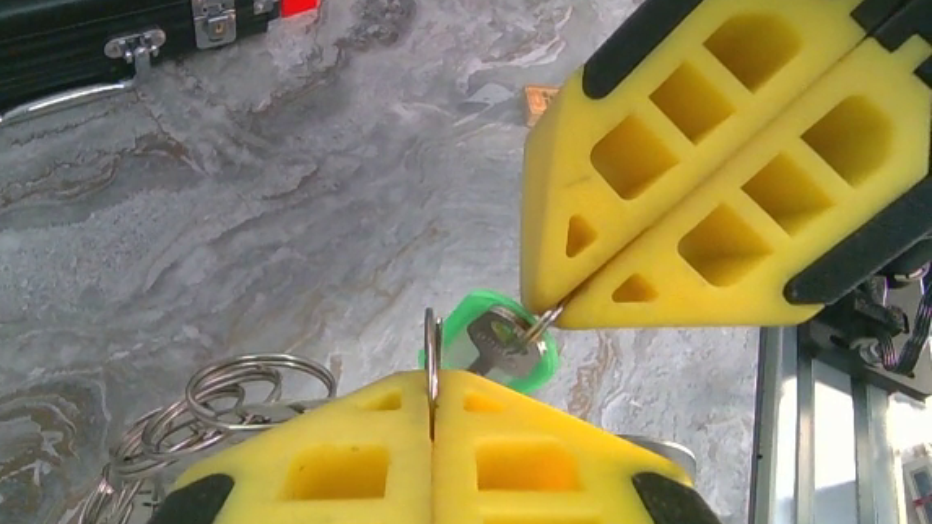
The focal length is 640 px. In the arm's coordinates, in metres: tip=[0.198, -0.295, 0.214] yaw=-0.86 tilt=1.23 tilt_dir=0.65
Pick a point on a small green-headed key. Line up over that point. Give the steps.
Small green-headed key: pixel (496, 347)
Going straight down, the gripper lands: below the image
Gap right in the image ≈ 0.014 m
Gap up in the image ≈ 0.017 m
Image right, in the arm's axes = (cos(yaw), sin(yaw)) = (cos(-0.86), sin(-0.86)) = (0.652, -0.758)
Image up, in the arm's axes = (-sin(yaw), cos(yaw)) = (0.758, 0.652)
Move = gap right · image right + gap up · image up = 0.014 · (0.652, -0.758) + 0.017 · (0.758, 0.652) = (0.022, 0.000) m
Target = tip + move = (0.198, -0.295) + (0.022, 0.000) = (0.220, -0.295) m
Distance to move = √(0.022² + 0.000²) = 0.022 m
Lined up to begin with (within 0.02 m)? 0.022 ≥ 0.02, so no
